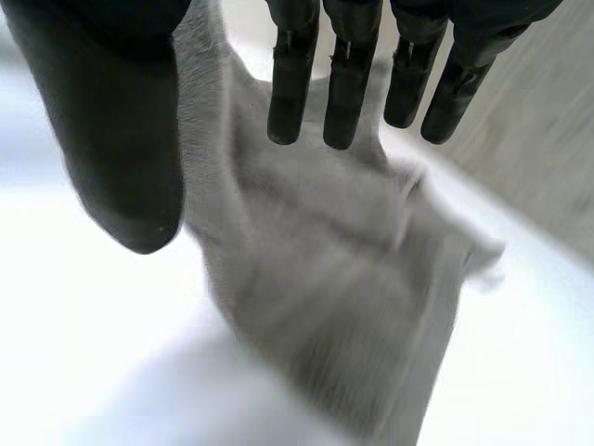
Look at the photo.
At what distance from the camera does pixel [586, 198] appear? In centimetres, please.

About 55.8cm from the camera.

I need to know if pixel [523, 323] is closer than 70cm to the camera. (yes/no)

yes

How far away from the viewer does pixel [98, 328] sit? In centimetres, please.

It's about 26.6cm away.

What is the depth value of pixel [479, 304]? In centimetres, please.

Close to 40.9cm.

